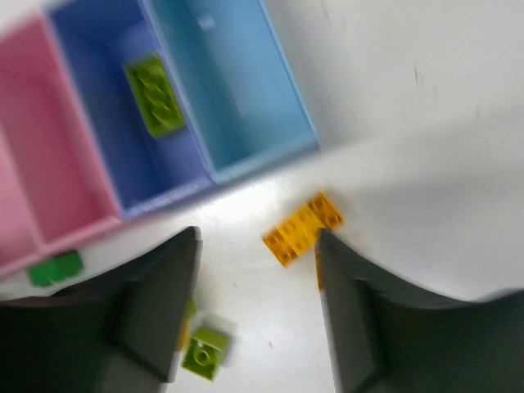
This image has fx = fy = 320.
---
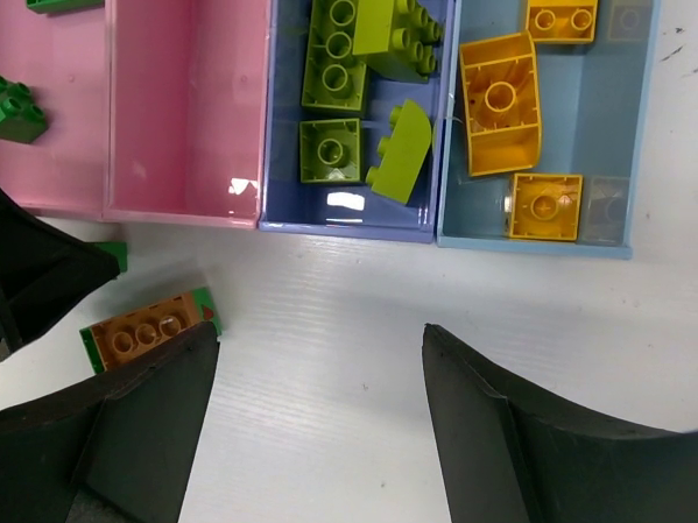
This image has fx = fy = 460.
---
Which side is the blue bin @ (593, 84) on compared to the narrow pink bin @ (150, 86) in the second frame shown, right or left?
right

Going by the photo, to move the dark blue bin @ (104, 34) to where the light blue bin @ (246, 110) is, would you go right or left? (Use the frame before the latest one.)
right

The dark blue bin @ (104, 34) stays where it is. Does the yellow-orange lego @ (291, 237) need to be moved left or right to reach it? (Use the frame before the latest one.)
left

